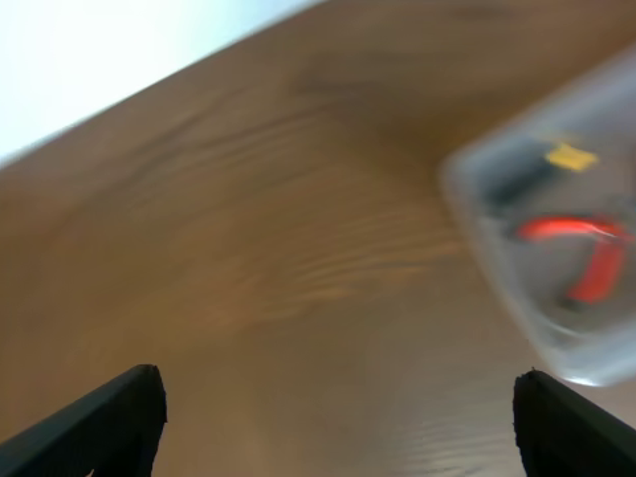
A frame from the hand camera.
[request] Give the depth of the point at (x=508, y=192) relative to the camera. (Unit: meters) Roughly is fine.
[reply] About 0.40 meters.
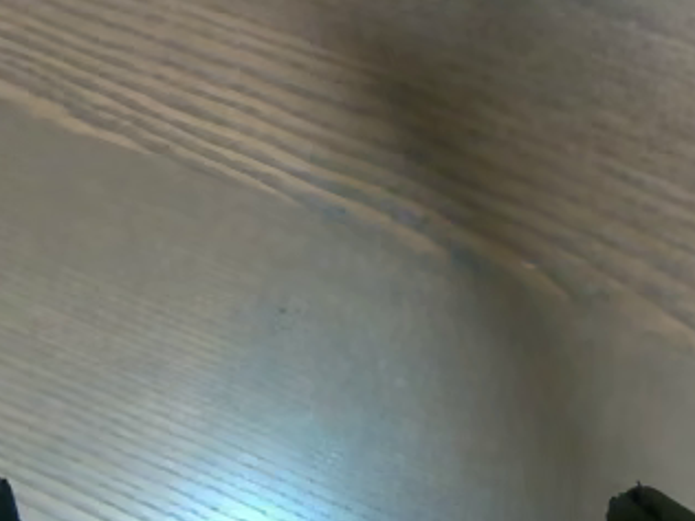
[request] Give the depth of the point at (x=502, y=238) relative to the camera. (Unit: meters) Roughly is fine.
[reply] About 0.35 meters.
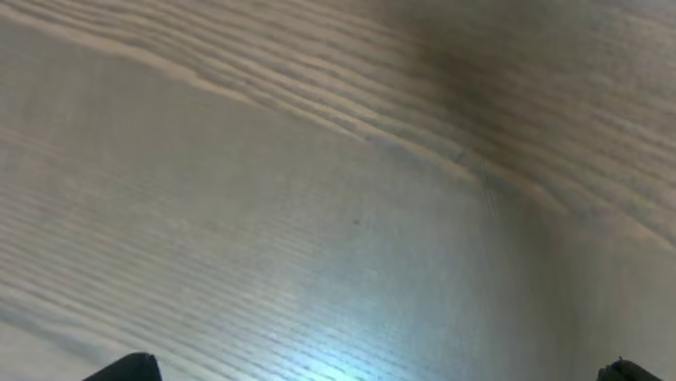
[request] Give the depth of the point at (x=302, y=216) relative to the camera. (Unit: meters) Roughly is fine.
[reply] About 0.35 meters.
